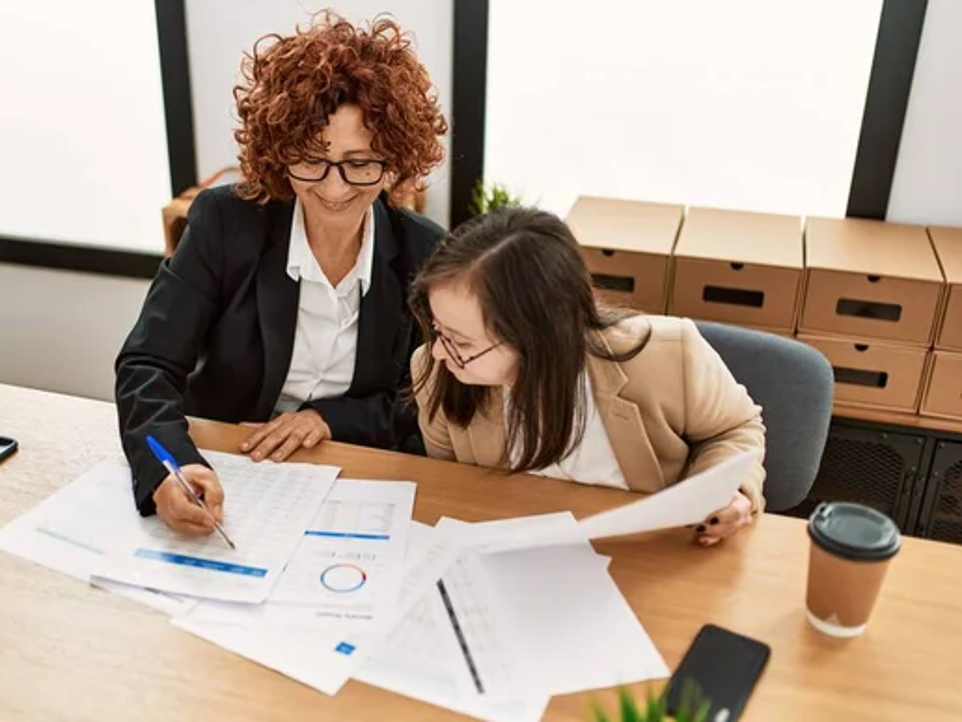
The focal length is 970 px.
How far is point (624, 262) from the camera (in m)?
2.19
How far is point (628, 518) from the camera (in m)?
1.07
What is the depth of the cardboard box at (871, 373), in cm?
208.6
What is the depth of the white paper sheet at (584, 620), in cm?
105.4
